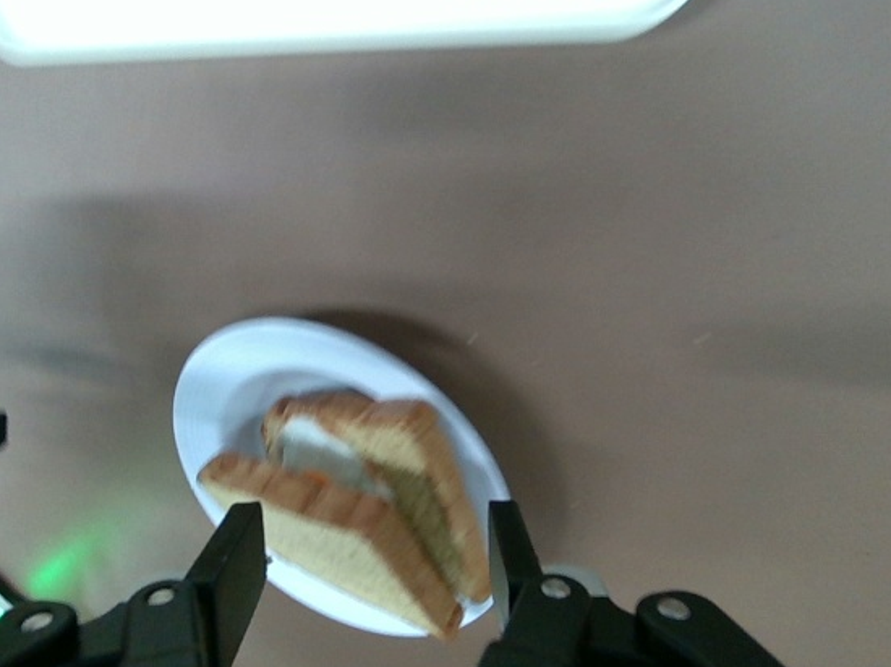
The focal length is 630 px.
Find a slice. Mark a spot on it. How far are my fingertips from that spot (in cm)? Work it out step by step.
Where the fingertips would meet: pixel (375, 526), depth ≈ 16.4 cm
Slice: pixel (345, 535), depth ≈ 27.3 cm
Ahead = object depth − fingertip depth = 27.3 − 16.4 = 10.9 cm
Right of the fingertips ≈ -2.0 cm
Down from the fingertips ≈ 4.4 cm
Total distance = √(ahead² + right² + down²) = √(10.9² + (-2.0)² + 4.4²) = 11.9 cm
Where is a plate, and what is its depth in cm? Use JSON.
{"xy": [256, 361], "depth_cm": 32.8}
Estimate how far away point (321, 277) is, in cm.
32.7
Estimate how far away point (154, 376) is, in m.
0.42
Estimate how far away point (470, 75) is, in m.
0.26
